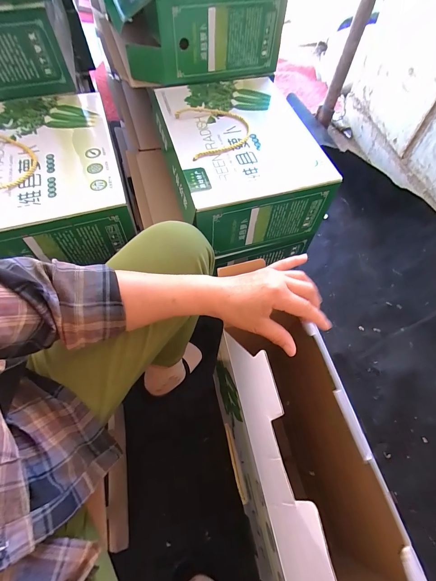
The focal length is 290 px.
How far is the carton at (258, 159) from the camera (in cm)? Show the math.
Edge pixels: (170, 174), (341, 174)
Real span ≈ 35.7 cm
Span in the image = 341 - 170 = 171 px
Depth = focal length × real span / span in the image = 290 × 35.7 / 171 = 60.5 cm
